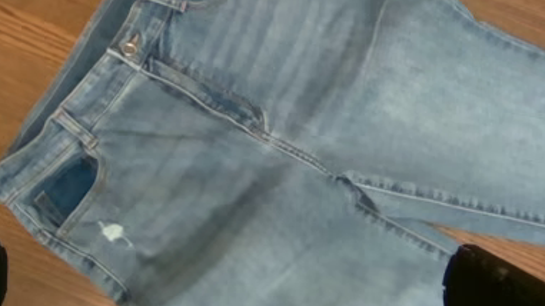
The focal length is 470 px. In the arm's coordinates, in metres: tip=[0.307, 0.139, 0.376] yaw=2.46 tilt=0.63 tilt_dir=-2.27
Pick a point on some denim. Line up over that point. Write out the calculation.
Denim: pixel (289, 115)
Spot straight below the gripper: (222, 193)
Offset right in the image ~ 0.070 m
Offset up in the image ~ 0.082 m
Image right, in the arm's axes = (cos(yaw), sin(yaw)) = (cos(2.46), sin(2.46)) = (-0.777, 0.630)
Image up, in the arm's axes = (-sin(yaw), cos(yaw)) = (-0.630, -0.777)
Move = offset right * image right + offset up * image up = 0.070 * (-0.777, 0.630) + 0.082 * (-0.630, -0.777) = (-0.106, -0.020) m
New position = tip + move = (0.307, 0.139) + (-0.106, -0.020) = (0.201, 0.119) m
Length of the move = sqrt((-0.106)**2 + (-0.020)**2) = 0.108 m
Already lined up (within 0.02 m)? 0.108 >= 0.02, so no
